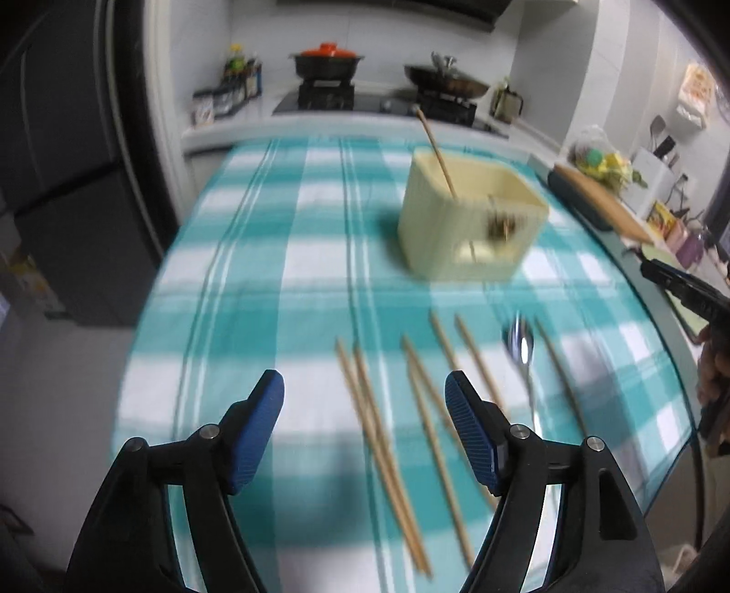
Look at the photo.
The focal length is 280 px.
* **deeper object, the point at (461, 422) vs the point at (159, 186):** point at (159, 186)
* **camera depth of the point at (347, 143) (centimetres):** 62.3
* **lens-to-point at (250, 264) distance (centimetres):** 33.4
